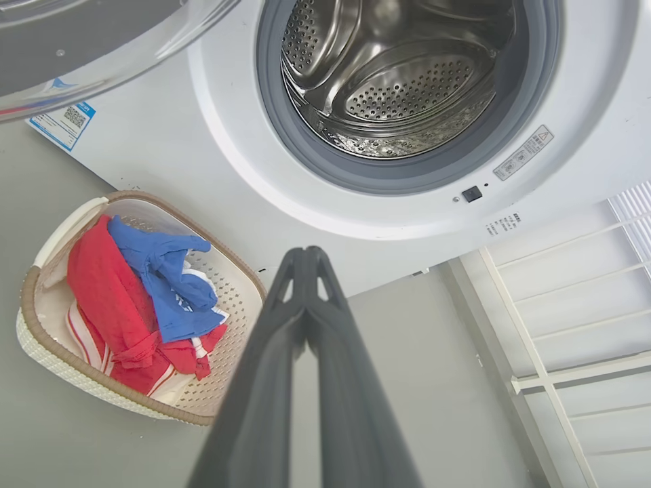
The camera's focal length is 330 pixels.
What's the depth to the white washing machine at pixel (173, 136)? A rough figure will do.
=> Approximately 457 mm.
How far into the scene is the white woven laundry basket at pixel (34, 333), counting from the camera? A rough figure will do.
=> Approximately 299 mm.
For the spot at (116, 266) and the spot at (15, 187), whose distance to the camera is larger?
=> The spot at (15, 187).
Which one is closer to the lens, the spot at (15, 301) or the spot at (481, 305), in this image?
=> The spot at (15, 301).
